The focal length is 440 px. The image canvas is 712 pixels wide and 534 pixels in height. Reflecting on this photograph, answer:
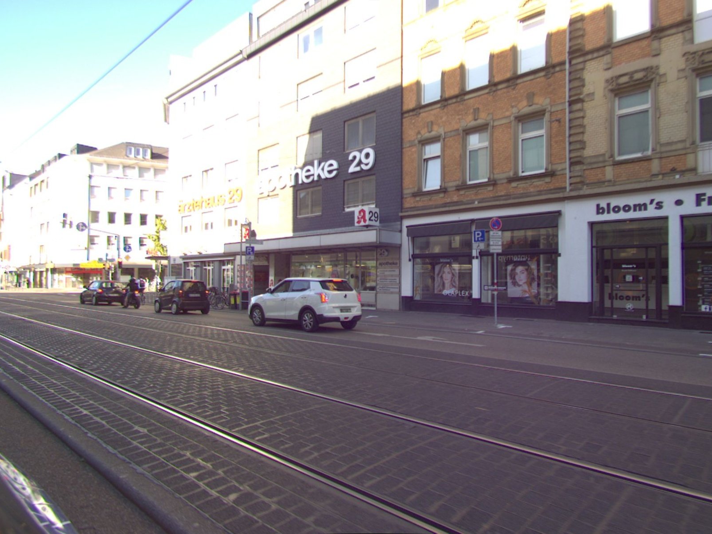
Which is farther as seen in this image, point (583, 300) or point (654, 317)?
point (654, 317)

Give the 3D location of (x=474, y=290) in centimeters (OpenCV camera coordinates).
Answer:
(517, 99, 1909)

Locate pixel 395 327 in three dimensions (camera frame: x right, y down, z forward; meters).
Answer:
(1.37, 2.01, 15.16)

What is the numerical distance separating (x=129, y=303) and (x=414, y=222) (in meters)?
15.7

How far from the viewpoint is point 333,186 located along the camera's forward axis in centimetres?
2356

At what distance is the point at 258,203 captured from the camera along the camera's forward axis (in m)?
28.6

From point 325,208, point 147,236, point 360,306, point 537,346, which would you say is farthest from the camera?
point 147,236

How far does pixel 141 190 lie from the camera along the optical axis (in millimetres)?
59929

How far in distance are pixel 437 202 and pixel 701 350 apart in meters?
11.3

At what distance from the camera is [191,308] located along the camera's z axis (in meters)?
19.7

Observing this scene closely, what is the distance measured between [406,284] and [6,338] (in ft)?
46.0

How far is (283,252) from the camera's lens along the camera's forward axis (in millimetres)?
23989

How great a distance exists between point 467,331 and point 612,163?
23.3ft

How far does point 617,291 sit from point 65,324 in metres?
19.7

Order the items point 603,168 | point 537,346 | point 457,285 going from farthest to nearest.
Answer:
point 457,285 → point 603,168 → point 537,346

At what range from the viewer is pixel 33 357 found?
847cm

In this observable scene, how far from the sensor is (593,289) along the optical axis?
1472cm

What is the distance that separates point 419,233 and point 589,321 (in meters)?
7.78

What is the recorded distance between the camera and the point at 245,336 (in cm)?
1139

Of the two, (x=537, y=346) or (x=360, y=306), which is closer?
(x=537, y=346)

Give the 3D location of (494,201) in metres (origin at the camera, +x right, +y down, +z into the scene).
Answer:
(5.41, -2.50, 17.11)

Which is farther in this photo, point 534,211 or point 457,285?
point 457,285

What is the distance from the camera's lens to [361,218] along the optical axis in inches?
795
